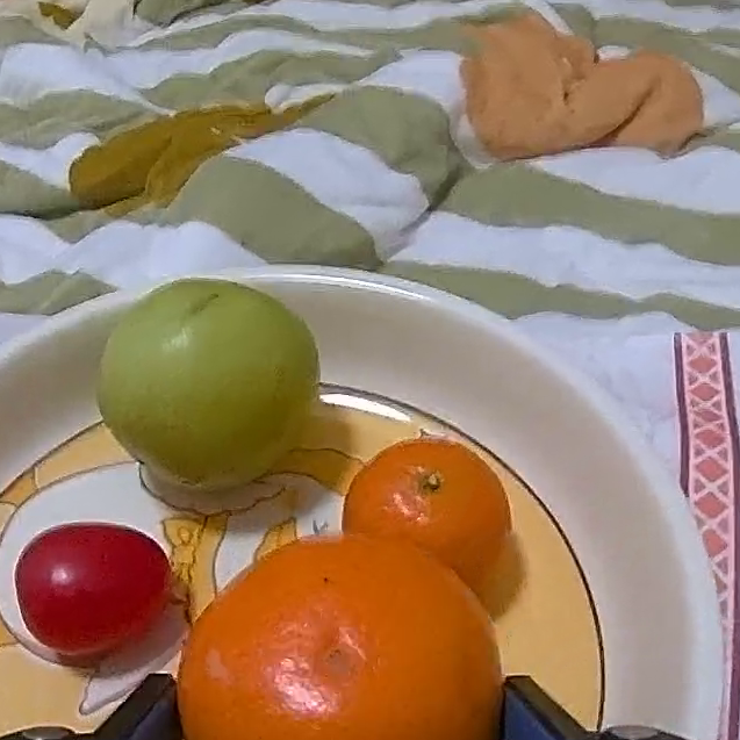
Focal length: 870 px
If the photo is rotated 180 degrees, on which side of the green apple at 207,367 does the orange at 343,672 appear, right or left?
left

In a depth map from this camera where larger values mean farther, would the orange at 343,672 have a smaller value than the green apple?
yes

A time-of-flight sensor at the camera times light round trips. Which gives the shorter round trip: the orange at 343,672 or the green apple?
the orange

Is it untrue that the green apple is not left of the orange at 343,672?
yes

